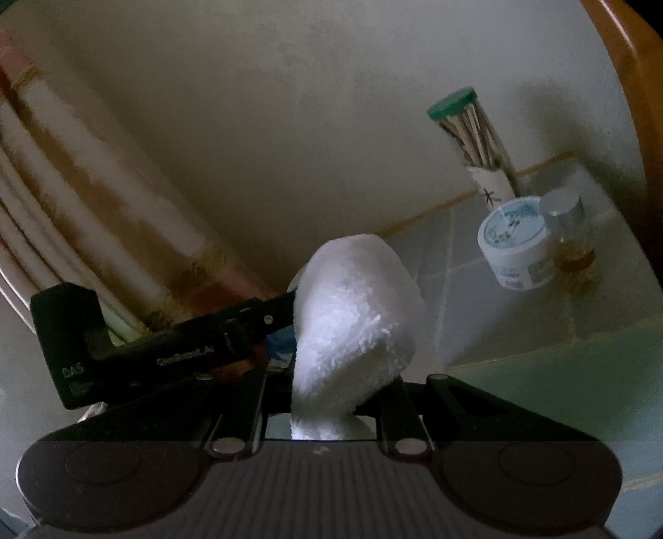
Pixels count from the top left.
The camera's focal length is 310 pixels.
Operator: Give me the range from the camera to point (542,277).
Options: 12.3 cm | 17.6 cm | 8.6 cm | 25.3 cm
Robot: 25.3 cm
Operator: is the white cloth at (352,324) more distant from the lens than the small white tub at (516,248)
Options: No | Yes
Robot: No
Operator: Who's farther from the camera here, point (490,239) or the little bottle at (573,239)?
Options: the little bottle at (573,239) | point (490,239)
Robot: point (490,239)
Operator: Distance of point (488,183) from the lens?
Options: 8.4 cm | 31.4 cm | 16.2 cm
Robot: 31.4 cm
